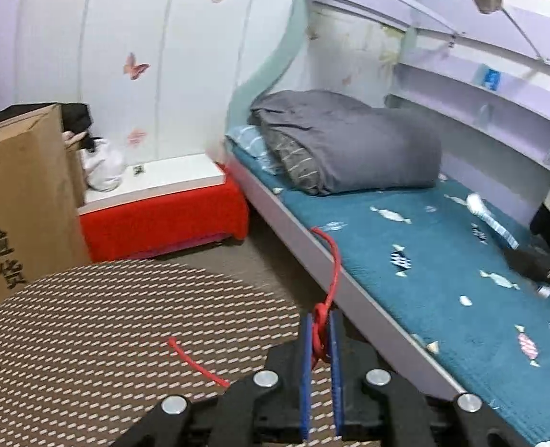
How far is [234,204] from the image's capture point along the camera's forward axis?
1386mm

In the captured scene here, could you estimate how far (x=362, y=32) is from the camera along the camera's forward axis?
1.50m

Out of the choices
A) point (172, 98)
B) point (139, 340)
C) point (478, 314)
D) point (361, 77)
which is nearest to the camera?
point (139, 340)

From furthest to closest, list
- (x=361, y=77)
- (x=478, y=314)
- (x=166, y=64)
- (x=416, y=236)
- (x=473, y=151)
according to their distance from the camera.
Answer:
(x=361, y=77), (x=473, y=151), (x=166, y=64), (x=416, y=236), (x=478, y=314)

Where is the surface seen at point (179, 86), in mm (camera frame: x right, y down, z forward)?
(-484, -670, 1285)

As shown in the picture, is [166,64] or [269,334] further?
[166,64]

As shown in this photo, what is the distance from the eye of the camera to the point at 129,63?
1.10m

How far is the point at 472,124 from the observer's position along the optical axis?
132.3 cm

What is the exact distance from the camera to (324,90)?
64.60 inches

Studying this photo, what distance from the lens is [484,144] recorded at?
1.35 m

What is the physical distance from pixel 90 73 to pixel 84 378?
1.34 meters

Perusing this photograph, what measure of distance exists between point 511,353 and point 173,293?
823 millimetres

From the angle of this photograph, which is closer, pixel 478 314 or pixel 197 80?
pixel 478 314

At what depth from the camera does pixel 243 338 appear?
287 millimetres

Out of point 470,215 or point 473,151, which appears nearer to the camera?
point 470,215

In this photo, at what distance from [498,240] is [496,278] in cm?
33.8

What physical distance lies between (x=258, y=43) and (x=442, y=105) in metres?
1.16

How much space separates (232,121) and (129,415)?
1484mm

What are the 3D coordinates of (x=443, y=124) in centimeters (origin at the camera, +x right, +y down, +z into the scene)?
(103.6, -65.2, 157.7)

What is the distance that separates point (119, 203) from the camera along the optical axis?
1136mm

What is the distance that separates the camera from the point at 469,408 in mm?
51

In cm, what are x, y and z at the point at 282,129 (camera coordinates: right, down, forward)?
(2.4, -40.6, 123.4)

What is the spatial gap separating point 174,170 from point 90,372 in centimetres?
122.9
